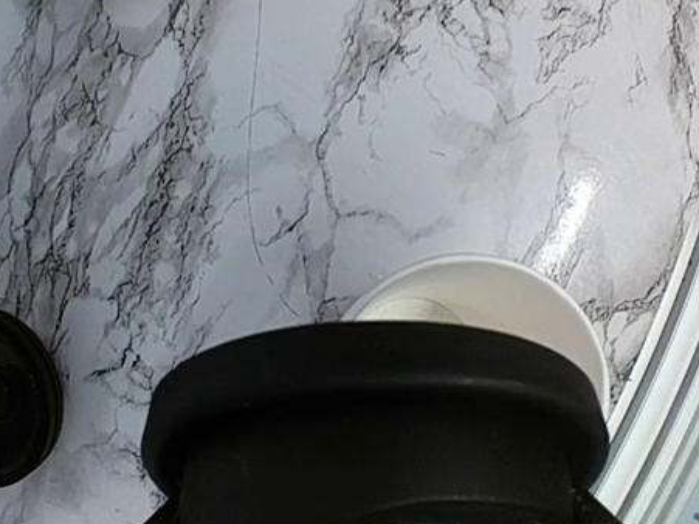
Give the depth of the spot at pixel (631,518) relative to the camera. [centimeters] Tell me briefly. Relative to the camera, the spot at pixel (631,518) sits at a depth of 25.0 centimeters.
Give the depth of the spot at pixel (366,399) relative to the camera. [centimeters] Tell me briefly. Relative to the camera, the spot at pixel (366,399) sits at a depth of 6.2 centimeters.
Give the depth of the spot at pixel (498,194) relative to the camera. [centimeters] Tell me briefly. Relative to the camera, the spot at pixel (498,194) sits at a depth of 25.3 centimeters.
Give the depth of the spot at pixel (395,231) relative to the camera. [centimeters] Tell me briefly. Relative to the camera, the spot at pixel (395,231) sits at a depth of 25.0 centimeters.
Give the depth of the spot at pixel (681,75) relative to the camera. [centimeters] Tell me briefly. Relative to the camera, the spot at pixel (681,75) sits at a depth of 26.2 centimeters.
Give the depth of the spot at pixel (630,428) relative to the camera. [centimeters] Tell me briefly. Relative to the camera, the spot at pixel (630,428) sits at a depth of 25.2 centimeters.
